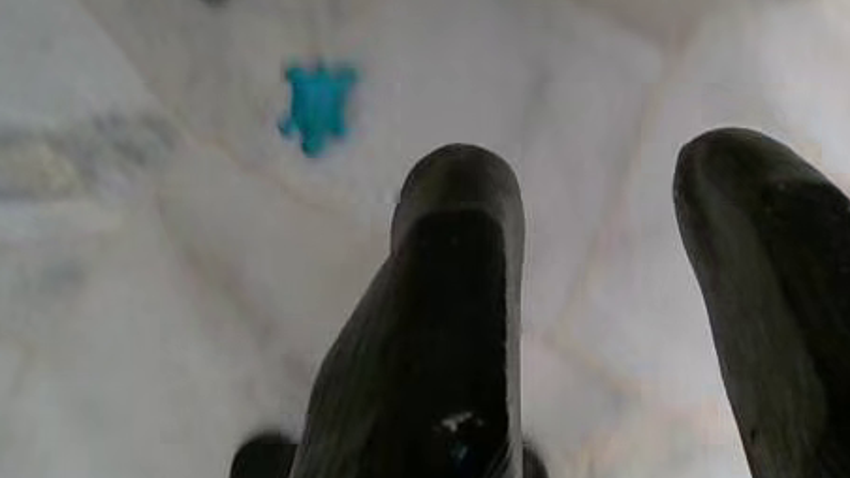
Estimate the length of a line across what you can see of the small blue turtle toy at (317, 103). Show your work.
True size ≈ 9.1 cm
Edge pixels: (311, 157), (322, 63)
Apparent size = √((322 − 311)² + (157 − 63)²) = 95 px
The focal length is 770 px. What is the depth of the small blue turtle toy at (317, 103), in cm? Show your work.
Depth = focal length × true size ÷ apparent size = 770 × 9.1 ÷ 95 = 73.8 cm
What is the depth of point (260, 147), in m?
0.728
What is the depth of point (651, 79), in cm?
71.0
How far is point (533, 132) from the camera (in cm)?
70.8
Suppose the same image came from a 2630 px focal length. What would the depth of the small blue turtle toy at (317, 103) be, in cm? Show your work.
Depth = focal length × true size ÷ apparent size = 2630 × 9.1 ÷ 95 = 251.9 cm
